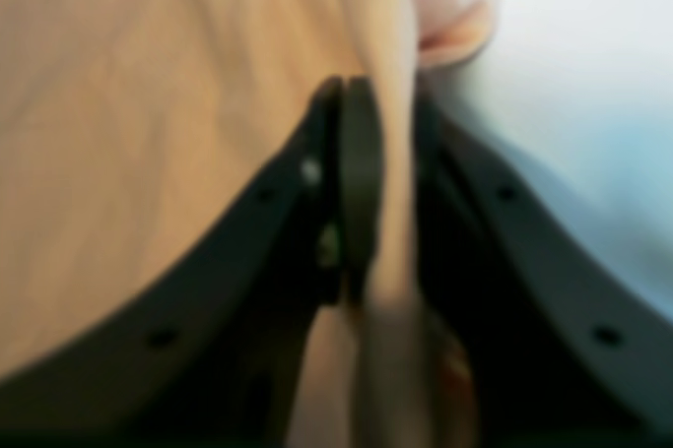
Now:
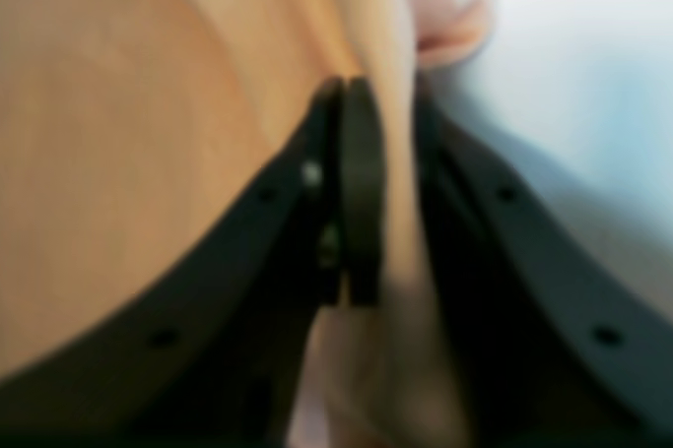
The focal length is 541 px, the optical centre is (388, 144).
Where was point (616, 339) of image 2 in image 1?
on the gripper
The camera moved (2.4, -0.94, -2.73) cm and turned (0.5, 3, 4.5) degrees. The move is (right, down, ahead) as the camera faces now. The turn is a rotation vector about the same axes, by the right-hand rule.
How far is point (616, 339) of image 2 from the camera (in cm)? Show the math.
Same point in image 1: it moves with the camera, so can't triangulate
Depth by eye ≈ 5.9 cm
